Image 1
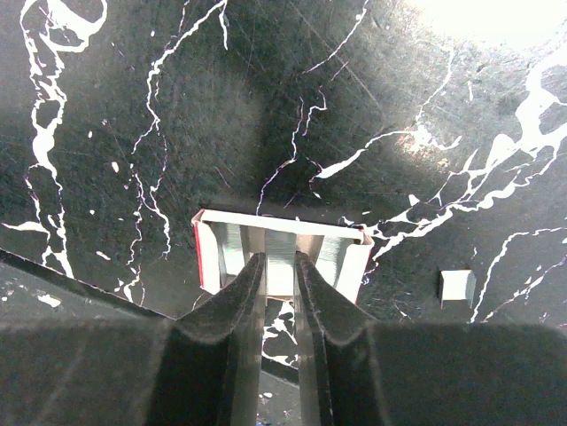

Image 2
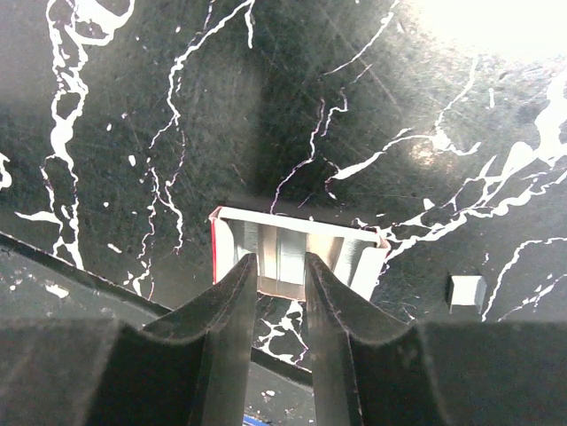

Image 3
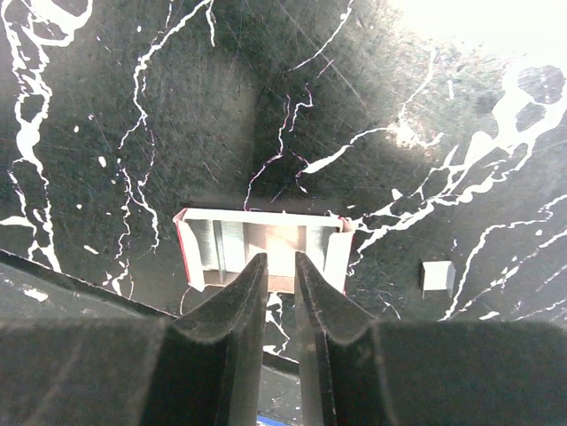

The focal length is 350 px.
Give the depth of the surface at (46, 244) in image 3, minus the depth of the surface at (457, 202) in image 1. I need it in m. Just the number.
0.044
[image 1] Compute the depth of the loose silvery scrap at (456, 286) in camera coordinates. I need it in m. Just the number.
0.153
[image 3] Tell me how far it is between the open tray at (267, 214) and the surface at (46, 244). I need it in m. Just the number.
0.118
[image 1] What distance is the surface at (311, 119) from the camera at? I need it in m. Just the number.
0.122
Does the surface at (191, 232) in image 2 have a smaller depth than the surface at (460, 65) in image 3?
no
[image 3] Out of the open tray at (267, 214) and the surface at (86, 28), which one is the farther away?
open tray at (267, 214)
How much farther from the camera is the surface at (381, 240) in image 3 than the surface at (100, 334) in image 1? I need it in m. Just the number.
0.119
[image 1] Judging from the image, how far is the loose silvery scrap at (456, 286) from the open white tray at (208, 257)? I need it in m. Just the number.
0.110
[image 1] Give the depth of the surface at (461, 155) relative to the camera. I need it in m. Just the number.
0.121
